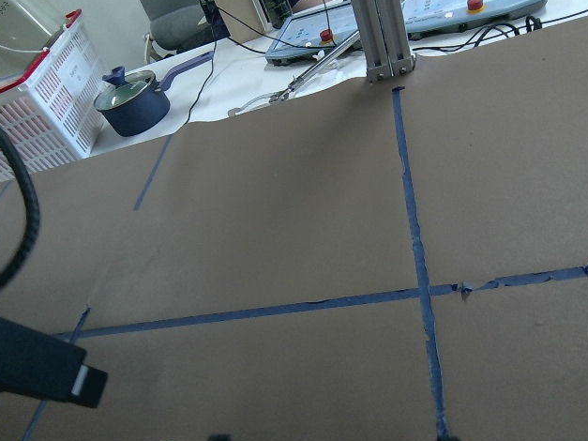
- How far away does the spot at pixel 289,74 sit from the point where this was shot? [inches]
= 39.4
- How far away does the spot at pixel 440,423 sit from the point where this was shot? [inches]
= 12.1
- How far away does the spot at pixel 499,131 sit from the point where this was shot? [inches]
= 19.1
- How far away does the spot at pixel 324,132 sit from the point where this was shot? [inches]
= 24.0
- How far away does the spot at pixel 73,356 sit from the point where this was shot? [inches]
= 8.3
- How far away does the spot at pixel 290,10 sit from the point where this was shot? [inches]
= 45.6
